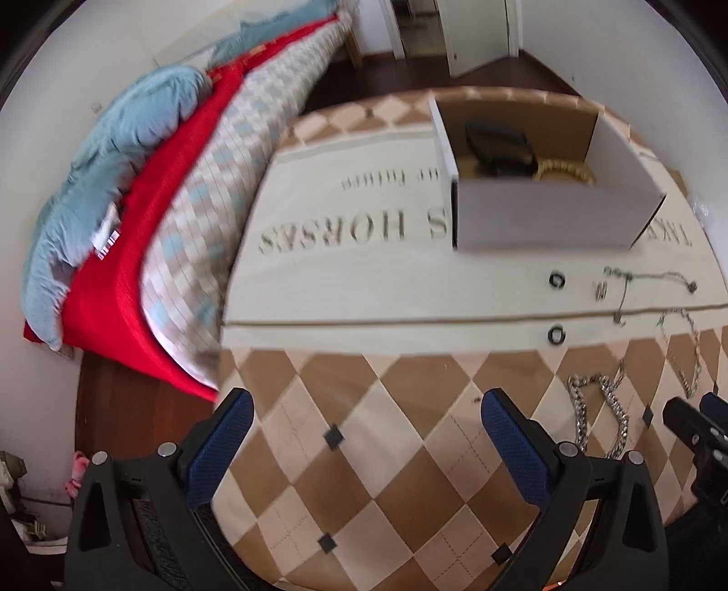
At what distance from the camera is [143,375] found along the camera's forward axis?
82.8cm

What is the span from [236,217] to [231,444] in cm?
35.2

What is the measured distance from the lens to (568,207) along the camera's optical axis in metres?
0.141

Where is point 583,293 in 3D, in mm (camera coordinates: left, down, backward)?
(-164, -11, -164)

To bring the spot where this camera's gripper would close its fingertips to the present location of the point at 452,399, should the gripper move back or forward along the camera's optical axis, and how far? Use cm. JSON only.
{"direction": "forward", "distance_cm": 3.4}

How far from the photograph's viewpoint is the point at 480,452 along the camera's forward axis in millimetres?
146

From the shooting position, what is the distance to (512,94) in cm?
27.7

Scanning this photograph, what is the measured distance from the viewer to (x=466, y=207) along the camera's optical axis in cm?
16.0

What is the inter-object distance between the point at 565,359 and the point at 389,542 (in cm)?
16.9

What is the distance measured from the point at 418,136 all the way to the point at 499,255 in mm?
180

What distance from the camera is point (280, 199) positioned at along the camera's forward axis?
0.282 m

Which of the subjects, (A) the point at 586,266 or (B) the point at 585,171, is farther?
(B) the point at 585,171

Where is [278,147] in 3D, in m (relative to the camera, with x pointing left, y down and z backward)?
(0.126, -0.229, -0.337)

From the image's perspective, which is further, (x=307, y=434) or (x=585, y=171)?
(x=585, y=171)

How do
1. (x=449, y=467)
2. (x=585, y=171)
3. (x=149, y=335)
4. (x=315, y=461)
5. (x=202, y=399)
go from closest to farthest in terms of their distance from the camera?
(x=449, y=467) → (x=315, y=461) → (x=585, y=171) → (x=149, y=335) → (x=202, y=399)

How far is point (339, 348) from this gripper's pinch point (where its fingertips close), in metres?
0.070

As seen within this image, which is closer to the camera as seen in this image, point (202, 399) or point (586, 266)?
point (586, 266)

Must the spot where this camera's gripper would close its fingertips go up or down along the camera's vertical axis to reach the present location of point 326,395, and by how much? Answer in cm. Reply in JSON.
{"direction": "down", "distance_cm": 2.5}

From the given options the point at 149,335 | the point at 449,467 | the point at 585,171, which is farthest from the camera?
the point at 149,335

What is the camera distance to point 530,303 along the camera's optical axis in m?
0.174

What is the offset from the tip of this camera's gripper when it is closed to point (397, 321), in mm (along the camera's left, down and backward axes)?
(-22, -26, -64)

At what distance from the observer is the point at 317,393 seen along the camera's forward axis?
188 millimetres

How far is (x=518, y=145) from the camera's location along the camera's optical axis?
0.180 m

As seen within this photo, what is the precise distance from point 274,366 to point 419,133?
289 mm

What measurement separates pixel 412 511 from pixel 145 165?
0.761m

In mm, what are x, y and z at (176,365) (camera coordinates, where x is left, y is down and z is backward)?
(262, 78, -314)

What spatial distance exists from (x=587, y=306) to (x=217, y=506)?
0.337 m
